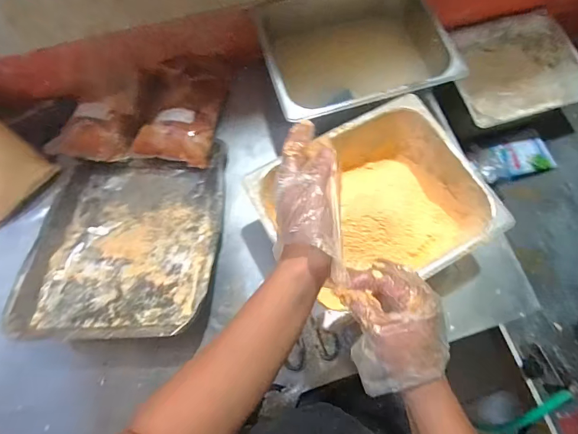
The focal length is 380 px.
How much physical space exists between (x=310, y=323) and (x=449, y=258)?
24.8cm

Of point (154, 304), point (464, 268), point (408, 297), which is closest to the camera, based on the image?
point (408, 297)

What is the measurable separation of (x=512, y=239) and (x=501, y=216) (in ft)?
1.25

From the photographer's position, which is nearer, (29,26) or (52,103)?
(29,26)

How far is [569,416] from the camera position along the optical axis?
731 mm

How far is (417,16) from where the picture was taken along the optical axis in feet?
2.29

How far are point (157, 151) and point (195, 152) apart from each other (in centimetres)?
6.7

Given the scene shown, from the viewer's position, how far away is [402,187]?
2.145ft

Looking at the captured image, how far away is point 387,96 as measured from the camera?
617 millimetres

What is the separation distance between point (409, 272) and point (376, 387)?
11.1 cm

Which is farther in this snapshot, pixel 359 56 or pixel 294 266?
pixel 359 56

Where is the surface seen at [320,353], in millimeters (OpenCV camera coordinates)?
(52, 221, 619)

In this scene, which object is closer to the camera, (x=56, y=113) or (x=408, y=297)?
(x=408, y=297)

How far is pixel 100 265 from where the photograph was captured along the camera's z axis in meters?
0.65

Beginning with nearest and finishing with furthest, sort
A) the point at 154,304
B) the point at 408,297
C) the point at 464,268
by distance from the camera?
the point at 408,297 → the point at 154,304 → the point at 464,268

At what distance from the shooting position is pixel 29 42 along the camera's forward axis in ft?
2.10

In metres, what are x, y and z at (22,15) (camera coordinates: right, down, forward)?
(-0.422, -0.321, 0.607)

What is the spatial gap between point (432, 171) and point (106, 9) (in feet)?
2.00

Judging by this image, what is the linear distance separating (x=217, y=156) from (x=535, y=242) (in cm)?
74.5

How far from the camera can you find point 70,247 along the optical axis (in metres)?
0.65

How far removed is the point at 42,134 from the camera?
2.479 feet

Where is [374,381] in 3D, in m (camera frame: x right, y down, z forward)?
(0.081, 0.152, 0.353)

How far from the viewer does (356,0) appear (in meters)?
0.70
